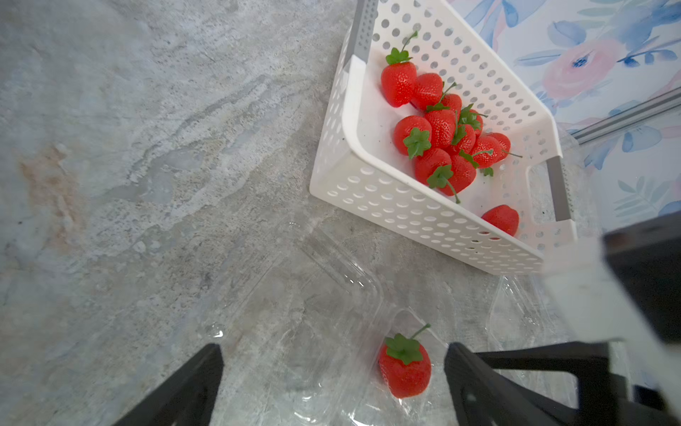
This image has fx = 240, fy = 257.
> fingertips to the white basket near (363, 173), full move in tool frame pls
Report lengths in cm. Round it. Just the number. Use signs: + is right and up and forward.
2, 4, 8
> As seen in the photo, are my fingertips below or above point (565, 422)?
Above
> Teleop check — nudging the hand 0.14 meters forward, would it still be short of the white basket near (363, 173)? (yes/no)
No
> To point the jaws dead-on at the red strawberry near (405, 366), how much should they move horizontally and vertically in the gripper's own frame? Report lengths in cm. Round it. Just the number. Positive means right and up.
5, -8
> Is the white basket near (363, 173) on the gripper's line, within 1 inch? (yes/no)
No
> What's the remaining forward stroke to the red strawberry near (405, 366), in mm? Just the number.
49
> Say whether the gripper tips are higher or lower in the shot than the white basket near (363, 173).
Lower
